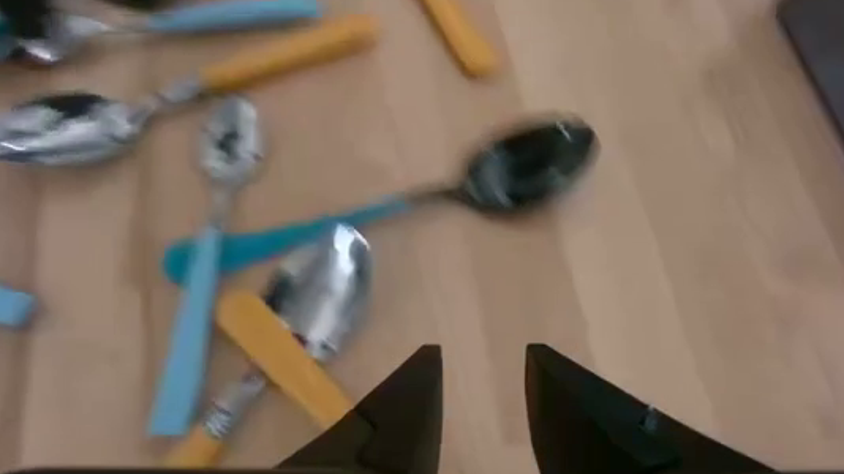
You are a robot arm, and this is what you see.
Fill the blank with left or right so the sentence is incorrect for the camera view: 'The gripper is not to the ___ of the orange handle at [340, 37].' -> right
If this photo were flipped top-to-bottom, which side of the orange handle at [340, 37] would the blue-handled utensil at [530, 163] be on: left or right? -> right
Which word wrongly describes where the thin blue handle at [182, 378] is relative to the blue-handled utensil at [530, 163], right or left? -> right
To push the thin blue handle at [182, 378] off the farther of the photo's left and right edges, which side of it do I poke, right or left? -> left
